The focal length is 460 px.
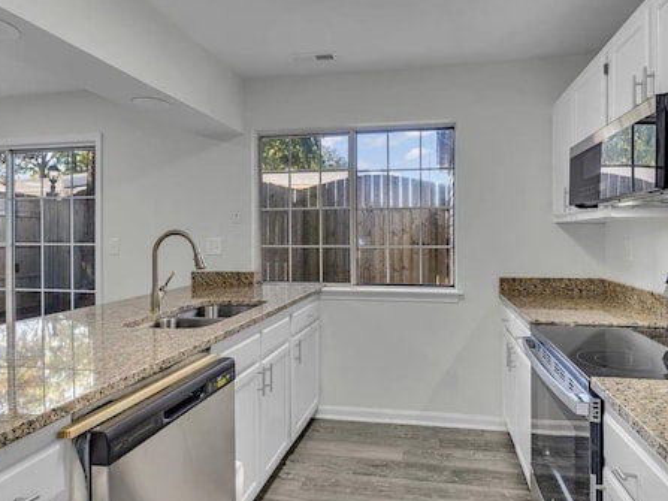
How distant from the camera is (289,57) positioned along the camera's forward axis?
289cm

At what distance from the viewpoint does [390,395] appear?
10.5ft

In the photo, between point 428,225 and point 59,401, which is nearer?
point 59,401

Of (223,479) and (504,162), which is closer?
(223,479)

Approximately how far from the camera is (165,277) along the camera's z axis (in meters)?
3.51

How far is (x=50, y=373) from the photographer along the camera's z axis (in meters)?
1.31

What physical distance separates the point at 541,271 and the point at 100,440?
2.63 m

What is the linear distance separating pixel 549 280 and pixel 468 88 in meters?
1.37

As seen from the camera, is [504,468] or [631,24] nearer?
[631,24]

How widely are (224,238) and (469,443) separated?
2.16 m

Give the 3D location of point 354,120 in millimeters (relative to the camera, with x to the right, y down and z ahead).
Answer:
(153, -918, 3182)

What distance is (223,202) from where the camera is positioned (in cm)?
341

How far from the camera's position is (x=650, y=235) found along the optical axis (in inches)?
89.7

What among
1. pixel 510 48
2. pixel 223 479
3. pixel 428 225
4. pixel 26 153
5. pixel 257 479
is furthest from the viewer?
pixel 26 153

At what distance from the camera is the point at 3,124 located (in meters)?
3.76

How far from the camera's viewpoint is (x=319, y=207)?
339 cm

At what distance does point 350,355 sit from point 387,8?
7.23ft

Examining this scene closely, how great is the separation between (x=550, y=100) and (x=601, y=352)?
1.89 metres

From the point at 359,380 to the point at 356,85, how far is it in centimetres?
206

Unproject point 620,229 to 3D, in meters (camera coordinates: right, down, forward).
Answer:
(1.70, -0.13, 2.61)

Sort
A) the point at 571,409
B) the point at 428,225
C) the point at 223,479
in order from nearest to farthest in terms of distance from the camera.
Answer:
the point at 571,409
the point at 223,479
the point at 428,225

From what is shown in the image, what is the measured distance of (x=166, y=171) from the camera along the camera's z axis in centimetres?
349

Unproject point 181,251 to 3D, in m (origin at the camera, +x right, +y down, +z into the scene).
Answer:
(-1.12, 0.01, 3.48)
